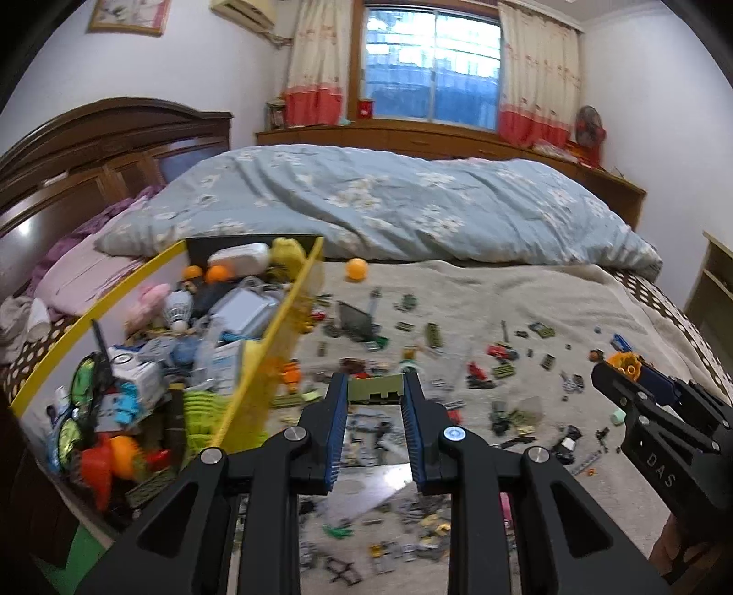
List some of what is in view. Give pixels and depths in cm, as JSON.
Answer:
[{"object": "olive brick", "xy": [376, 388], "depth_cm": 11.2}, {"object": "yellow toy box", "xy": [270, 339], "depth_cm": 25.1}]

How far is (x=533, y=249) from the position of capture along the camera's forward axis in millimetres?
573

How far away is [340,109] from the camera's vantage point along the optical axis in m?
2.030

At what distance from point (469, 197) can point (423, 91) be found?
2382 millimetres

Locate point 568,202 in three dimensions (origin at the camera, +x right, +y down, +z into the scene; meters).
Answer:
(0.582, -0.310, 0.644)

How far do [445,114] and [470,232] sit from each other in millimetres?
2465

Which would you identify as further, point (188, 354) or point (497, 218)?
point (497, 218)

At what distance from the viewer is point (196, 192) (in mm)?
707

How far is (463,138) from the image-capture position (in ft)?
6.326

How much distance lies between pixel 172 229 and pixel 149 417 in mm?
587

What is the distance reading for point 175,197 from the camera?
2.290 ft

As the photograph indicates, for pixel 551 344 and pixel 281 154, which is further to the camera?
pixel 281 154

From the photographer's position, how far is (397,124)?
2.076 m

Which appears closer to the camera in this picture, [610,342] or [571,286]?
[610,342]

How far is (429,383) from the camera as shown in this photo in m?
0.316

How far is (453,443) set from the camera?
0.226 feet

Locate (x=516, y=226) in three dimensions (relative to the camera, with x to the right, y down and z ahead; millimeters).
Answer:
(347, -193, 595)

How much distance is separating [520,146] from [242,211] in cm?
250.8
